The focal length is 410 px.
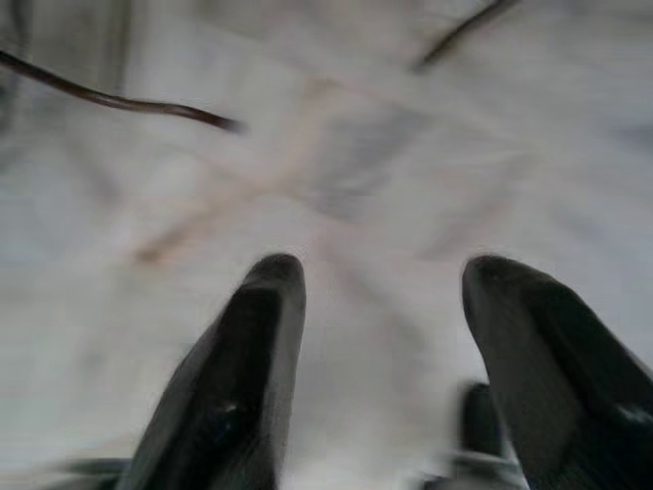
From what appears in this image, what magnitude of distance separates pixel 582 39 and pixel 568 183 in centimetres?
29.2

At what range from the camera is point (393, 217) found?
30.45 inches

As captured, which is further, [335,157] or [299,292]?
[335,157]

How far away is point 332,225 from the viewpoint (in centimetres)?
77.9

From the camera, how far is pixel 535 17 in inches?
32.43

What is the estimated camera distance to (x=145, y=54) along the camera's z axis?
3.165ft

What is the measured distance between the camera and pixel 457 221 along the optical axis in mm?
768

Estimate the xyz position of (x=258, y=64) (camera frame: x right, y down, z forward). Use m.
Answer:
(-0.143, -0.376, 0.881)

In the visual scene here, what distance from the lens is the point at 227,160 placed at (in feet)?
2.756

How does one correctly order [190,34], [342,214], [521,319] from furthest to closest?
[190,34] → [342,214] → [521,319]

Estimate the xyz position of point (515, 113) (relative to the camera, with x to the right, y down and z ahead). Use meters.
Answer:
(0.368, -0.247, 0.798)

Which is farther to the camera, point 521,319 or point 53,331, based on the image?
point 53,331

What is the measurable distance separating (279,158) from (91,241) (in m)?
0.431

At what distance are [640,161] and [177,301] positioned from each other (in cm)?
92.3

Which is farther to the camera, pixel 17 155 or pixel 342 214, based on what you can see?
pixel 17 155

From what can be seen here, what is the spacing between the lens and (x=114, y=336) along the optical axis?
0.807 meters

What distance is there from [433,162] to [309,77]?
12.12 inches

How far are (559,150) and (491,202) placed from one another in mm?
172

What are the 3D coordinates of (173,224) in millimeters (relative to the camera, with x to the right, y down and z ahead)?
(-304, -35, 830)

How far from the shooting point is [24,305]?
0.864 meters

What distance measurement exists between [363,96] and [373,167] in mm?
150

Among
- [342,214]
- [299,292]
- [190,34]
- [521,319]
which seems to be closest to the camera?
[521,319]

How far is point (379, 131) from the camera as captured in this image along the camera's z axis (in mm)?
801
